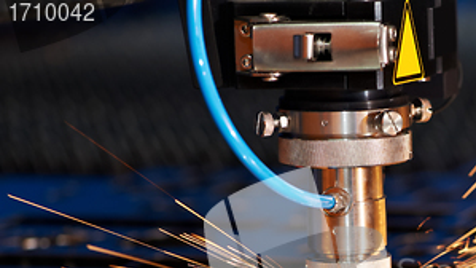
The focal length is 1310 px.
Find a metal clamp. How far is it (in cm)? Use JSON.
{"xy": [311, 45], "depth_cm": 52.8}
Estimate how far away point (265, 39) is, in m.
0.530
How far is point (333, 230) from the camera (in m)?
0.578
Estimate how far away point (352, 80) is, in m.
0.540
